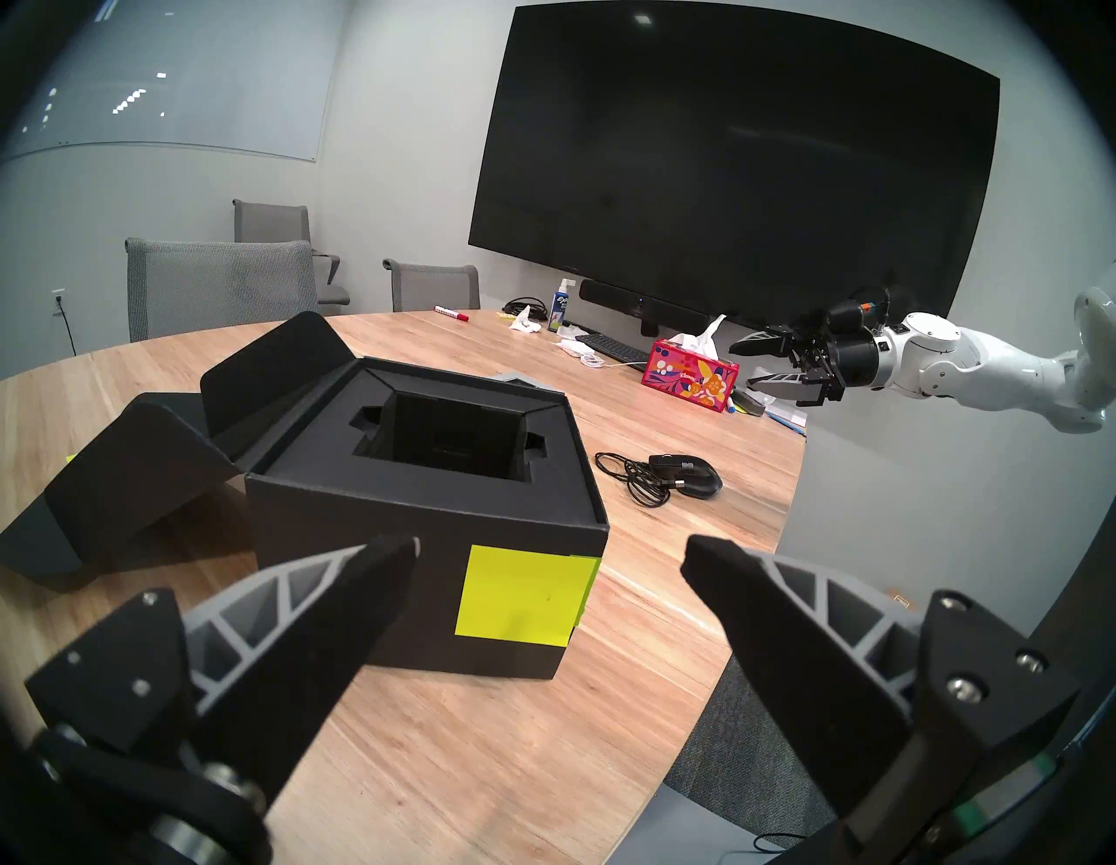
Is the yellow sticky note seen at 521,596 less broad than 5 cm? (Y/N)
N.

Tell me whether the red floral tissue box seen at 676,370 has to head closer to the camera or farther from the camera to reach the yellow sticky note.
closer

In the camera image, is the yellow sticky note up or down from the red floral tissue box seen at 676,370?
down

